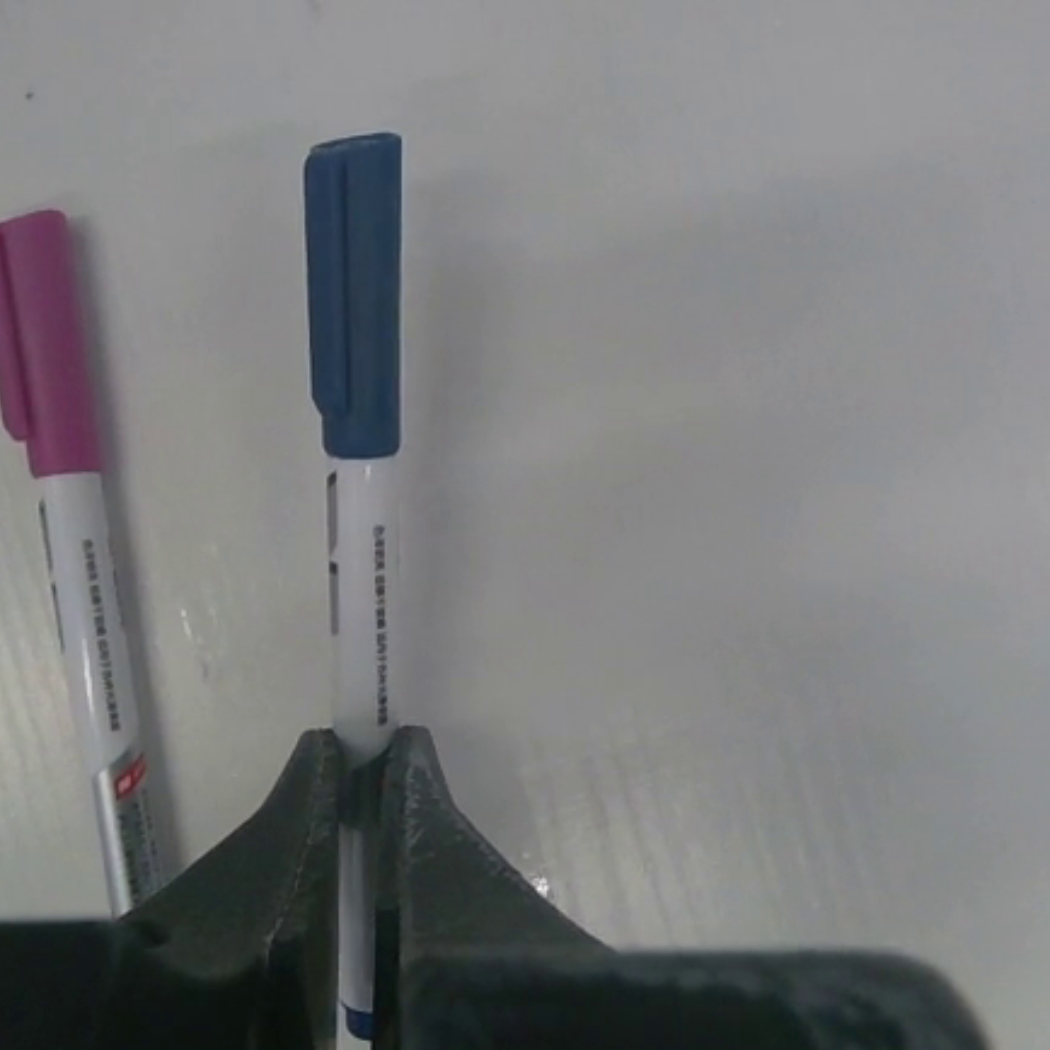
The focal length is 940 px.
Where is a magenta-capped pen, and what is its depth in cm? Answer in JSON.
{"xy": [20, 252], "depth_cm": 14.2}
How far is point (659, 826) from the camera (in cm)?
16.7
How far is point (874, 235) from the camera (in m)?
0.164
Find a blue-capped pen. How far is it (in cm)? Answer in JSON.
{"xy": [354, 170], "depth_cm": 11.4}
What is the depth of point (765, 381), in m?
0.164
